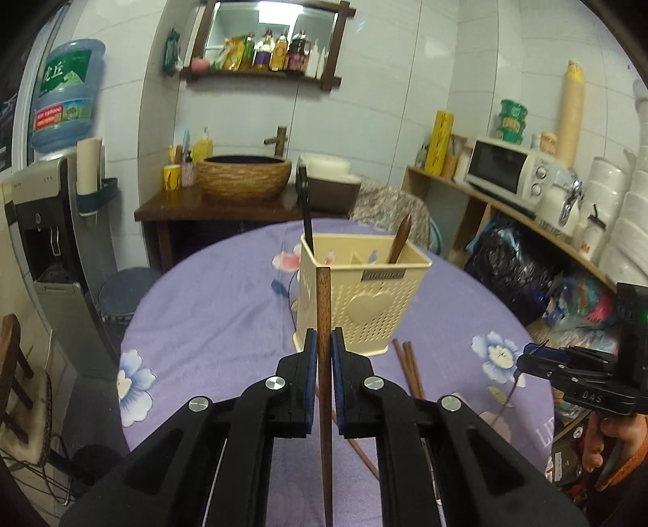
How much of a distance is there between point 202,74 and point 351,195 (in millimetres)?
904

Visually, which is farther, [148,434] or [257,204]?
[257,204]

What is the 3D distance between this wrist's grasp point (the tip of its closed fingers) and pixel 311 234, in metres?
0.155

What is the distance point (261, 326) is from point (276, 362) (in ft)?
0.222

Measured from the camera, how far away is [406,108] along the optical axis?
1124mm

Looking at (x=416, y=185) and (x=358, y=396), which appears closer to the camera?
(x=358, y=396)

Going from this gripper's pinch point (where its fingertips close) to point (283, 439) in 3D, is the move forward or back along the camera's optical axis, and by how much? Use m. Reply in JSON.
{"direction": "forward", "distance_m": 0.084}

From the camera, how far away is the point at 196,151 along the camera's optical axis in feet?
3.097

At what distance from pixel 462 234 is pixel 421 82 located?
3.015 ft

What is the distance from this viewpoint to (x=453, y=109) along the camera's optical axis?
1.094 metres

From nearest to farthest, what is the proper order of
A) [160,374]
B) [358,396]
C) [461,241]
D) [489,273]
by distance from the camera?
1. [358,396]
2. [160,374]
3. [489,273]
4. [461,241]

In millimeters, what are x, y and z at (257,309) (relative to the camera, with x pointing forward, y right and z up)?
(380, -105, -58)

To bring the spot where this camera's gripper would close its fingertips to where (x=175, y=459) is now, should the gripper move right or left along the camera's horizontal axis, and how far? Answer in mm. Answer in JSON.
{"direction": "left", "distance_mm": 36}

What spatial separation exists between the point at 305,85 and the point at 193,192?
2.423 feet

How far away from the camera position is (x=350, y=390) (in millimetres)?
74

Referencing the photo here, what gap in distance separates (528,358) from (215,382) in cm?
33.9

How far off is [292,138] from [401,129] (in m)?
0.618

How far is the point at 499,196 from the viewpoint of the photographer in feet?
2.737

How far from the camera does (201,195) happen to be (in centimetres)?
86.2

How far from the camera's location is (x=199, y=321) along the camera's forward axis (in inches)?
13.12

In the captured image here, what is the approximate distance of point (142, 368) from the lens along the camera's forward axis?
237 millimetres

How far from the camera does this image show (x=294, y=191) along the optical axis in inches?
40.78

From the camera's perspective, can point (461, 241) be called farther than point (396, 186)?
No

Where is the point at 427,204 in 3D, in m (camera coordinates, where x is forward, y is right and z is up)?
(1.435, 0.648, 0.423)

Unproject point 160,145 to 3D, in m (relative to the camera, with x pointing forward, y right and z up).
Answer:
(0.794, -0.704, 0.542)

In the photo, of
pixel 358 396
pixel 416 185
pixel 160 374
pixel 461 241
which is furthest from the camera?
pixel 416 185

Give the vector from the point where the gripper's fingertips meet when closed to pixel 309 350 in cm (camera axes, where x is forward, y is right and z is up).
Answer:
(-3.2, -0.6, 0.3)
